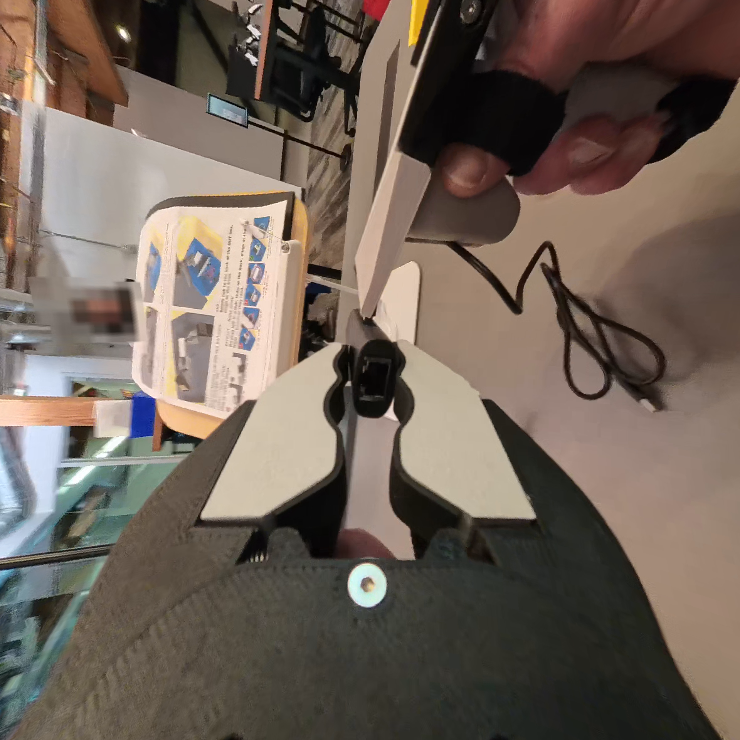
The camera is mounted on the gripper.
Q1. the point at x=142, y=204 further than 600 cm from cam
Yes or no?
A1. no

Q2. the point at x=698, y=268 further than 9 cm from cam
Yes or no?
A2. yes

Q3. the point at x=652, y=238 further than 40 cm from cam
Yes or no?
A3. no

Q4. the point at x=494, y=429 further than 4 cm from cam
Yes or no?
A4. yes

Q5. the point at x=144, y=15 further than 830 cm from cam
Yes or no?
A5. no

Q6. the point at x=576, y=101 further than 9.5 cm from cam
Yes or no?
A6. yes

